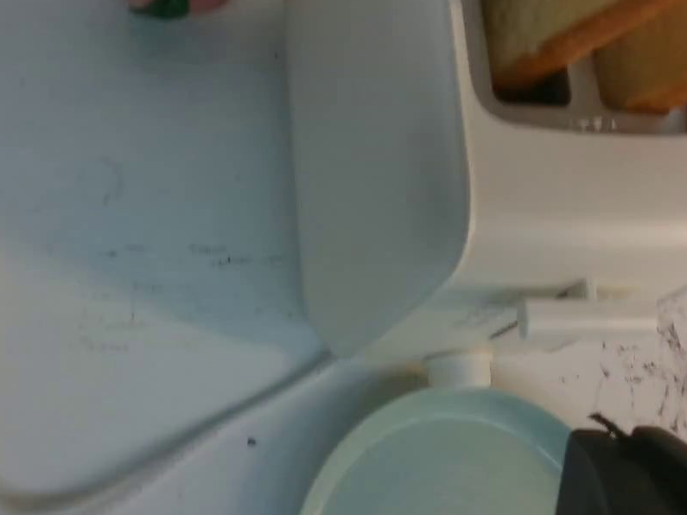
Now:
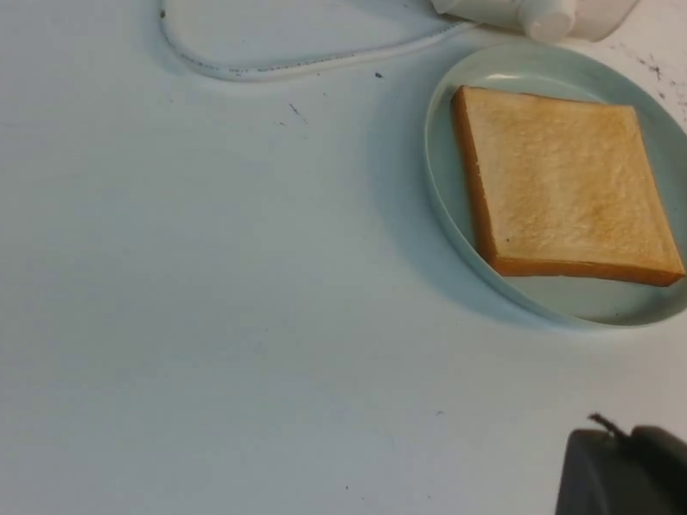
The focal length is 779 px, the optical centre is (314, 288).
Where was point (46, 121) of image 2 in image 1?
out of view
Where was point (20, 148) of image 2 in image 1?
out of view
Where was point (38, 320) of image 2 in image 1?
out of view
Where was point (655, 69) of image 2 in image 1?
[600, 340]
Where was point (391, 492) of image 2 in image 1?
out of view
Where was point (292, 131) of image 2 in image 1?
out of view
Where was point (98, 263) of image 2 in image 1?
out of view
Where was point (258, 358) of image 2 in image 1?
out of view
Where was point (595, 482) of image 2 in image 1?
on the gripper
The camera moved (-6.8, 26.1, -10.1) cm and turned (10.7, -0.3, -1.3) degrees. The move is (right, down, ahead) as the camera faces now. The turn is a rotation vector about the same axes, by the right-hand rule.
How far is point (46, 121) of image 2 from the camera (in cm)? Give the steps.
Match in image 1: out of view, so can't triangulate
Depth ~ 36.3 cm
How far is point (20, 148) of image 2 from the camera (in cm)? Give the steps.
Match in image 1: out of view, so can't triangulate
Depth ~ 35.3 cm
